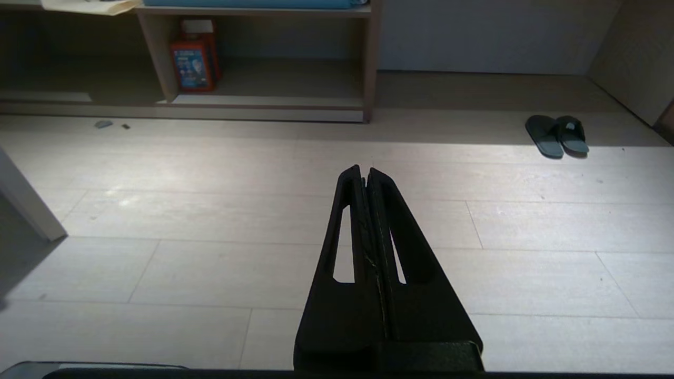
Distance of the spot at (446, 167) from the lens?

approximately 47.6 inches

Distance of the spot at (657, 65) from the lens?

approximately 54.7 inches

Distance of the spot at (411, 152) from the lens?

approximately 50.2 inches

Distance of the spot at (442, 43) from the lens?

approximately 66.8 inches

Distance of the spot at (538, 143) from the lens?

approximately 51.7 inches

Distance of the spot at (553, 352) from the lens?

approximately 28.9 inches

